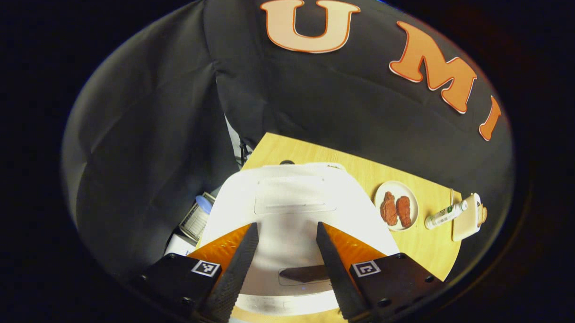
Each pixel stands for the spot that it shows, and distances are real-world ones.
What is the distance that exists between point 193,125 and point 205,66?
1.072ft

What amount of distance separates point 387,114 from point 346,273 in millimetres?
487

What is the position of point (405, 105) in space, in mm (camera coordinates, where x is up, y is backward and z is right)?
(195, -319, 354)

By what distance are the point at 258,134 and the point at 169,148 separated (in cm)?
49.0

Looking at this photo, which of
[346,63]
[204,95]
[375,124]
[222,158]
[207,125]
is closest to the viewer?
[346,63]

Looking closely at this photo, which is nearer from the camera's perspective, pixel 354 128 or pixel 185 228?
pixel 354 128

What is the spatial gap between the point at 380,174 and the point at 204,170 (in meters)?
0.904

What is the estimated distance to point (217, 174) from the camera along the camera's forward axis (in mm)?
955

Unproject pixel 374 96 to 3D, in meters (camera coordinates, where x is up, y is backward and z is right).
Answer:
(0.224, -0.362, 0.262)

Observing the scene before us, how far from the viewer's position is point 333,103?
1.490 ft

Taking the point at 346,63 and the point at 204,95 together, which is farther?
the point at 204,95

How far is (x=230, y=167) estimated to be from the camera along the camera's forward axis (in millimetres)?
1094

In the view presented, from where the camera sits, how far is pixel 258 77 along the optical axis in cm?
53.0

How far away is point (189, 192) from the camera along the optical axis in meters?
0.719

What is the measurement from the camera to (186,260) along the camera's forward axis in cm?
6.1

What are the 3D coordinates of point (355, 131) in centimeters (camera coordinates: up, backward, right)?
(12.2, -49.0, 24.1)

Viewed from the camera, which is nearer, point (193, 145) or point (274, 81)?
point (274, 81)

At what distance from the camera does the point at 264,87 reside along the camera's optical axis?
1.810 feet

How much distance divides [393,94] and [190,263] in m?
0.545

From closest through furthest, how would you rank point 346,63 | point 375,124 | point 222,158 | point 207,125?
point 346,63 < point 375,124 < point 207,125 < point 222,158

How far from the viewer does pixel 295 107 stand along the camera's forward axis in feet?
1.782

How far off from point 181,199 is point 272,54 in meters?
0.885

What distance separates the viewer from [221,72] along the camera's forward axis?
530 mm
